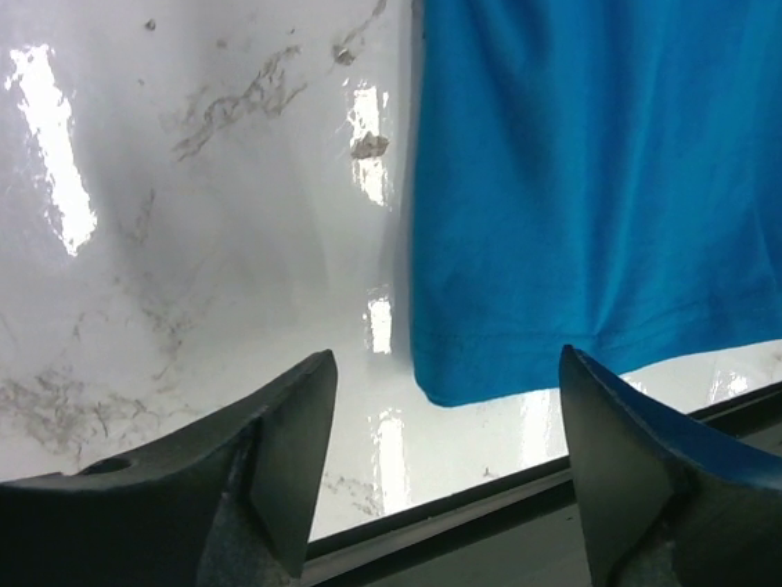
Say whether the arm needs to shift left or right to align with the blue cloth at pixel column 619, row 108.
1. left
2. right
2
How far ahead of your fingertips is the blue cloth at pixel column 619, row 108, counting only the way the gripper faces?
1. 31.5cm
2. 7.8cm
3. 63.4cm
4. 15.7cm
2
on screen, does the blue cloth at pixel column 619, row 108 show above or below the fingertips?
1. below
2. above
2
